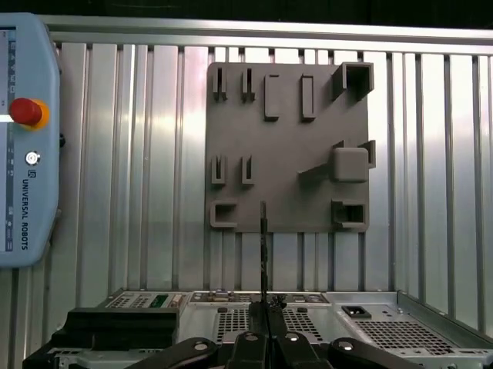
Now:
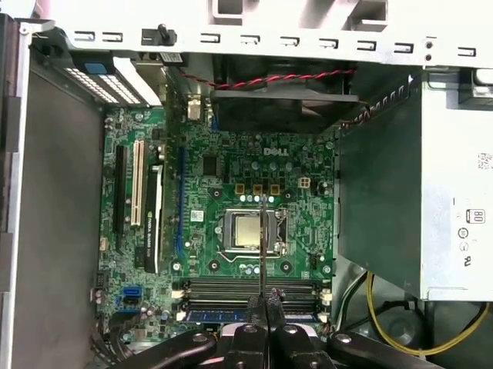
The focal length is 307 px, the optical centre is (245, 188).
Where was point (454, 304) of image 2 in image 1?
out of view
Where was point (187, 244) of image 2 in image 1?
out of view
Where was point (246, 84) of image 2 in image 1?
out of view
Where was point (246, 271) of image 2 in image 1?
out of view
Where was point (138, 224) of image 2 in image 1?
out of view
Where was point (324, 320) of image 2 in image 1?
out of view
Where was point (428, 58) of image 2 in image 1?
out of view
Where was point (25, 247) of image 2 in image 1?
out of view
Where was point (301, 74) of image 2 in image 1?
out of view
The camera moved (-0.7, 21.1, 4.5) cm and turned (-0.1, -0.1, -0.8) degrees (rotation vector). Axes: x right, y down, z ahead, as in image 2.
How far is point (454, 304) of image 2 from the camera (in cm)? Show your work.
Same point in image 1: out of view, so can't triangulate
Depth by eye ≈ 28.9 cm
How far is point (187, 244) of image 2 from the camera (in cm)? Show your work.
Same point in image 1: out of view, so can't triangulate
Depth by eye ≈ 31.8 cm
